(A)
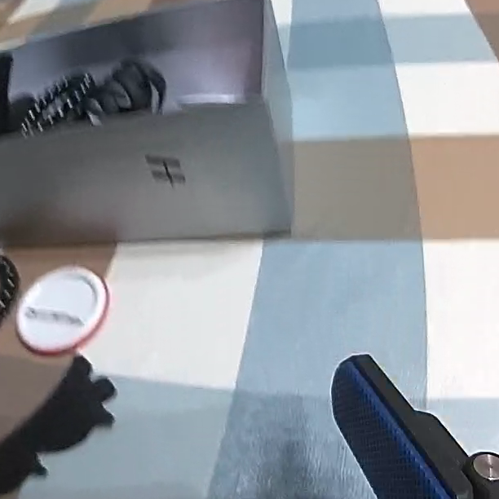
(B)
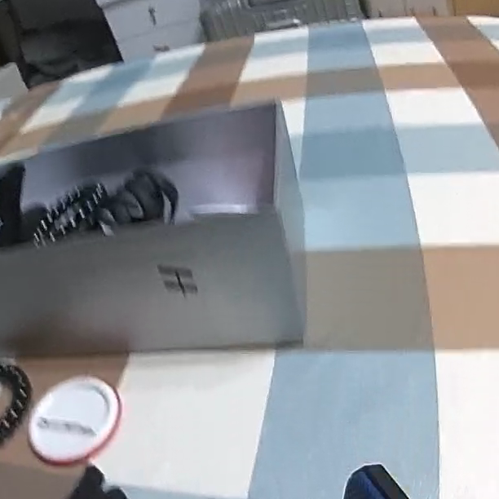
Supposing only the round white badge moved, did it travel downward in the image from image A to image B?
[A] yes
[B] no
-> [A] yes
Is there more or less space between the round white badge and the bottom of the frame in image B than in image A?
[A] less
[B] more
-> [A] less
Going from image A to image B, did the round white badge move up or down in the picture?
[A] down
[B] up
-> [A] down
